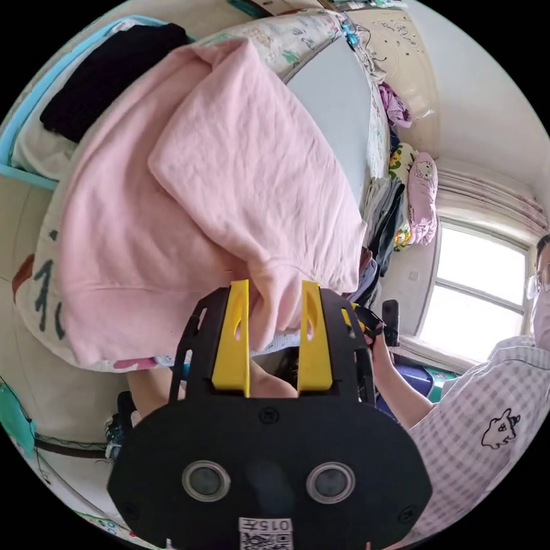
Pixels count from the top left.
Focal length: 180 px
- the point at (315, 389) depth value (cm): 6.0
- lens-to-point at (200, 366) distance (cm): 6.5
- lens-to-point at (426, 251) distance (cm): 131.2
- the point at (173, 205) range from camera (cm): 12.9
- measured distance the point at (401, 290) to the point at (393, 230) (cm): 112.0
